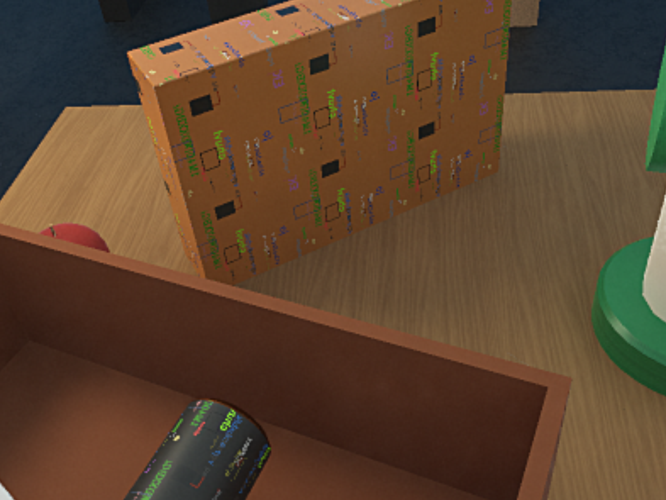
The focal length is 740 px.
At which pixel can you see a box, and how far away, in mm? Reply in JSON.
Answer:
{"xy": [329, 111], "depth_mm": 544}

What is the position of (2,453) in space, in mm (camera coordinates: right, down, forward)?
(-223, 137, 489)

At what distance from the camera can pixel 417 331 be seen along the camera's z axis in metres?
0.545

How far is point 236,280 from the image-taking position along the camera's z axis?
0.594 meters

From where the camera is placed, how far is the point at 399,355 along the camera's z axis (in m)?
0.385

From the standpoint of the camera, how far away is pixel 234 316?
1.394ft

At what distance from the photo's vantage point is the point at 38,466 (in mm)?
479

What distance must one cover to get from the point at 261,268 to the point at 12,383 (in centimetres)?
20.7

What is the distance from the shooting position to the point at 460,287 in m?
0.575

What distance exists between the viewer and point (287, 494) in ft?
1.482

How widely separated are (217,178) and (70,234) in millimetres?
132

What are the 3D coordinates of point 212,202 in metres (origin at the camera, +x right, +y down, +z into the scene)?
(-0.089, -0.035, 0.538)

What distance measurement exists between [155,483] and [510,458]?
188 mm

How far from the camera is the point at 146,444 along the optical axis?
48.6 cm
